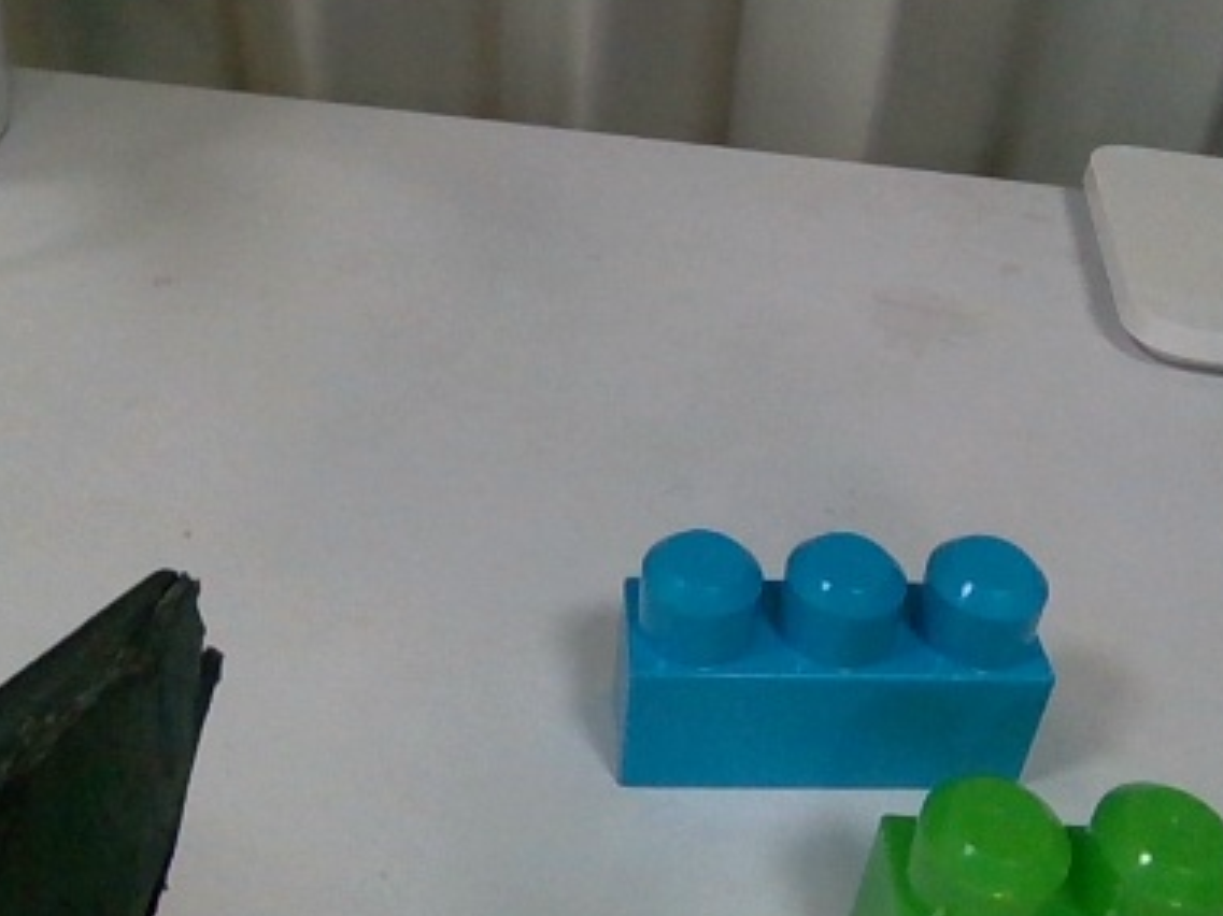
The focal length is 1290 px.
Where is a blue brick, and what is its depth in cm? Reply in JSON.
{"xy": [840, 672], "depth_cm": 28.3}
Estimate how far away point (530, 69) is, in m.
0.674
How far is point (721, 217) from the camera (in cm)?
55.1
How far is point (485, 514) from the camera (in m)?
0.381
